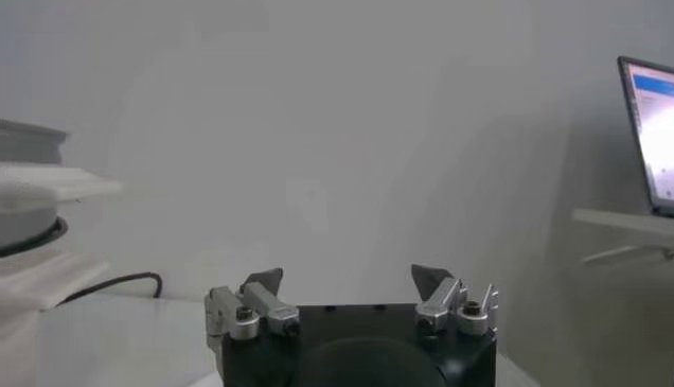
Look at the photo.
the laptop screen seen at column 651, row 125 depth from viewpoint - 51 centimeters
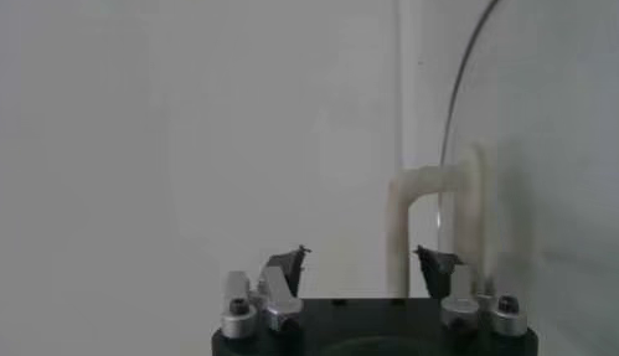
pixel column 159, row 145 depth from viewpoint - 52 centimeters
